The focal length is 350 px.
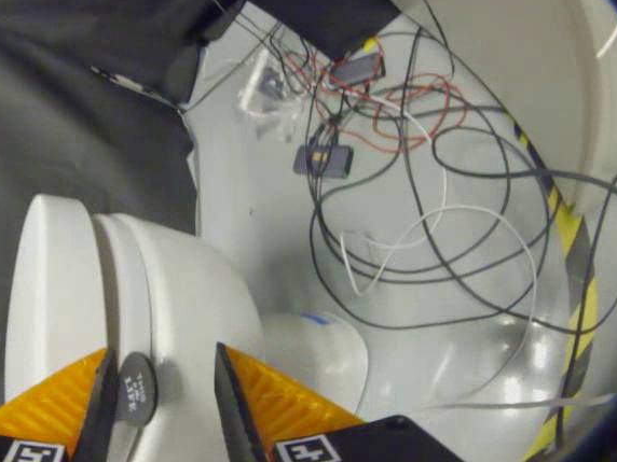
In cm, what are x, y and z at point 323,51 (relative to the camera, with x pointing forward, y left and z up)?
(63.9, -6.3, 40.8)

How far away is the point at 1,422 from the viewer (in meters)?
0.056

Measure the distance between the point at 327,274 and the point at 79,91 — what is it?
35.18 inches

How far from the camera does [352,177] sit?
24.58 inches

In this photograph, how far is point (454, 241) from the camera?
47.8 cm

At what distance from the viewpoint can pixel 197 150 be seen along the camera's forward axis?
101.7cm

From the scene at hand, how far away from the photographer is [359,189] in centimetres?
60.7

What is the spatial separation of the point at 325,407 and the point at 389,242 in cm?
46.4

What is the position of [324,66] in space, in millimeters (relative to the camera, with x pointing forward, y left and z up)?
(708, -64, 405)

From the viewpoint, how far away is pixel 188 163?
3.456 feet

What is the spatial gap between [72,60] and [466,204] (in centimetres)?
107.8

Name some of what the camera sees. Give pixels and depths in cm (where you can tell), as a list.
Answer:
- pale glossy floor (443,354): 44.2 cm
- yellow-and-black striped strip (578,301)
- small dark round sticker (136,391)
- white toilet (174,322)

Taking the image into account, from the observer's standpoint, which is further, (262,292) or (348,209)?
(262,292)

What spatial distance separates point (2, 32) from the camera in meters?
0.560

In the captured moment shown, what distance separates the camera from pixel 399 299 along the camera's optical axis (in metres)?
0.513

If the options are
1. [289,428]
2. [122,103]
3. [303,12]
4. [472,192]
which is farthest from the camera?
[122,103]

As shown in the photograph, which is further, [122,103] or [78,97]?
[122,103]

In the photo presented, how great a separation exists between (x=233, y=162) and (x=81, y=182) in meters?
0.398
